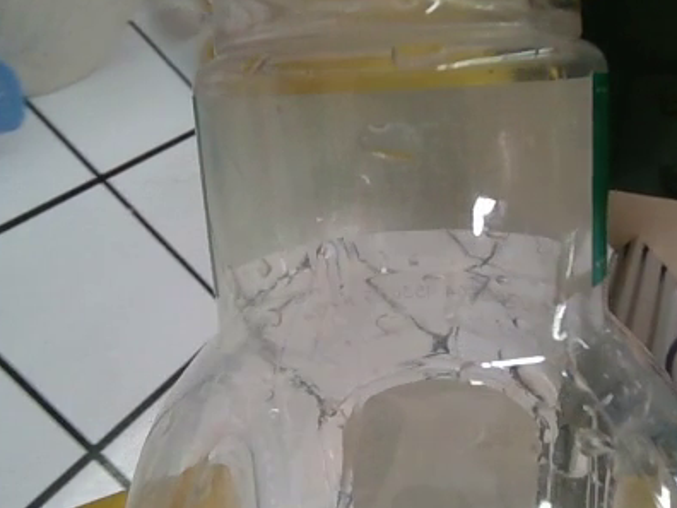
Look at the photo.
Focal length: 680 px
distance from camera to pixel (629, 177)?
[A] 422mm
[B] 131mm
[C] 235mm
[D] 73mm
[B] 131mm
In this picture, how far from the camera is pixel (590, 228)?
[A] 39mm
[B] 83mm
[B] 83mm
Check if pixel (614, 240) is closer to camera than pixel (241, 88).
[A] Yes
[B] No
[B] No
How much distance separates the camera from pixel (40, 199)?
[A] 331mm
[B] 208mm
[C] 836mm
[D] 526mm
[A] 331mm
Which one's nearer, pixel (358, 192) or pixel (139, 158)?
[A] pixel (139, 158)
[B] pixel (358, 192)
[B] pixel (358, 192)
Measure the straight-line distance from pixel (614, 240) to pixel (139, 158).
[A] 383mm
[B] 271mm
[C] 540mm
[C] 540mm
